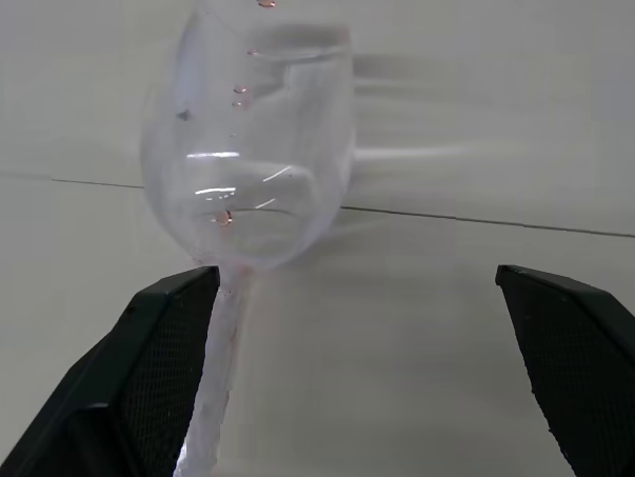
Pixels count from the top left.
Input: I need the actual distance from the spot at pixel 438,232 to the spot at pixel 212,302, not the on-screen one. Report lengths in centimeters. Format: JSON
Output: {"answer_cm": 10.8}
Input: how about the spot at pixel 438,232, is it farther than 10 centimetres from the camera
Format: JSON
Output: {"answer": true}
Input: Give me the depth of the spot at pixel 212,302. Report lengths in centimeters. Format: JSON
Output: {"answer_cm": 9.8}
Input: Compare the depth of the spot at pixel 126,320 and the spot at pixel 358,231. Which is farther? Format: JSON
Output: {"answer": "spot at pixel 358,231"}
